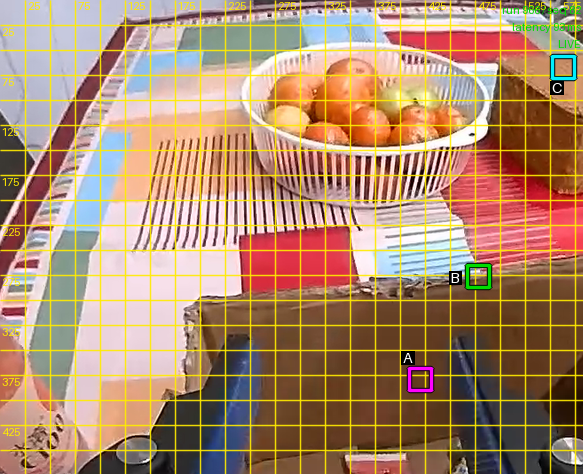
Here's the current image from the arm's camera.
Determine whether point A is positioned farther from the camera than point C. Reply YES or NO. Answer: NO
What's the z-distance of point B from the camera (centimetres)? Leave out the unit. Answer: 23
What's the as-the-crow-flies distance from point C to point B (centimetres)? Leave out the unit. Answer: 44
